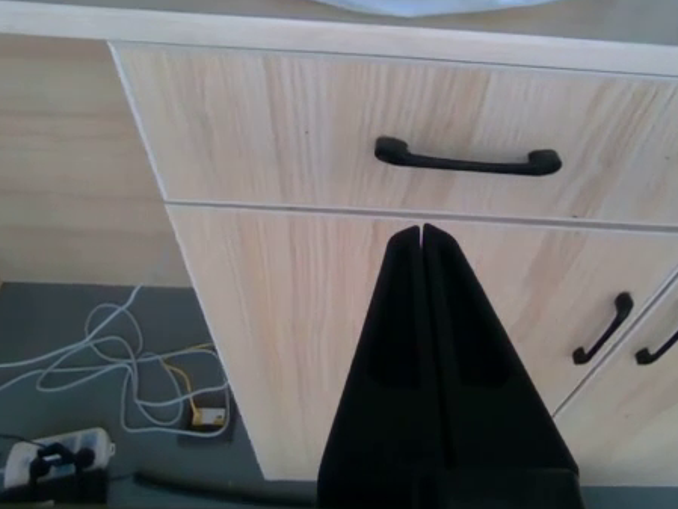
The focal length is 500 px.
1. Is the power strip at pixel x=49, y=461 out past 74 inches from the camera? Write 1 for yes and 0 for no.
0
2. How far off is point x=672, y=209 from the power strip at pixel x=49, y=461? (in inches) Number only.
44.2
3. Give me the depth of point x=390, y=166. (in inches) Number only.
12.6
